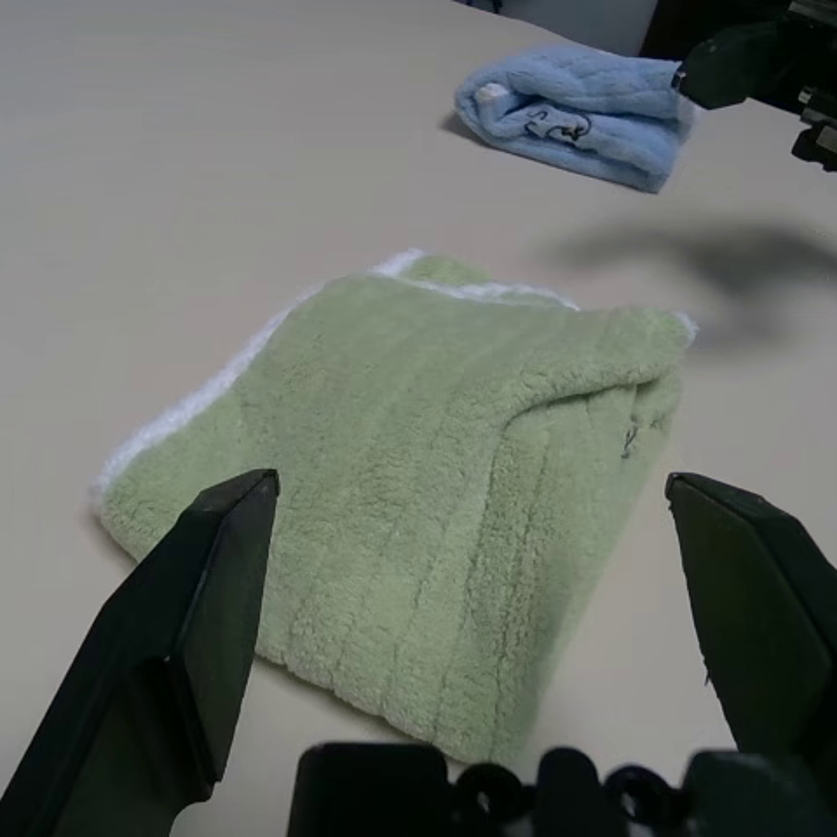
(1) Could you estimate how far the light blue cloth is from the camera?
Solution: 44.8 centimeters
(2) What length does the light blue cloth have?
Solution: 14.5 centimeters
(3) Quick check: the light blue cloth wider than 18 centimeters?
Solution: no
(4) Range to the towel seen at column 461, row 428?
Solution: 18.7 centimeters
